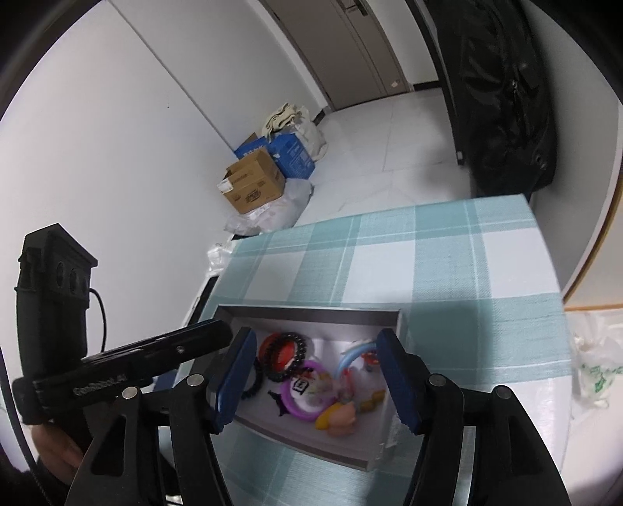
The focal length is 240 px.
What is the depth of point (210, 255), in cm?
105.6
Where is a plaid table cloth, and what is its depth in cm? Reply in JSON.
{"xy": [468, 271], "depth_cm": 18.6}
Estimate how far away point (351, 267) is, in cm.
26.0
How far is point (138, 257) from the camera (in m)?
0.792
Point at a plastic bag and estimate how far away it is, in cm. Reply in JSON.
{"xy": [277, 215], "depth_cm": 105.3}
